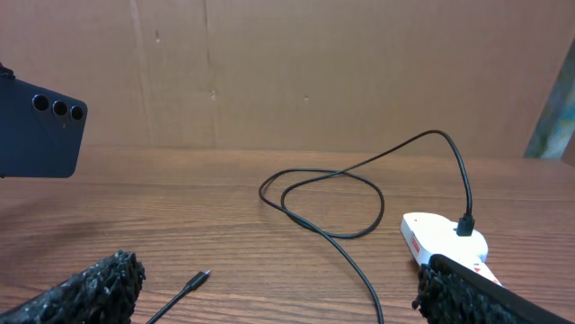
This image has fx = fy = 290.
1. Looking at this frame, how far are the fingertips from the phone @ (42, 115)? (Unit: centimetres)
about 26.2 centimetres
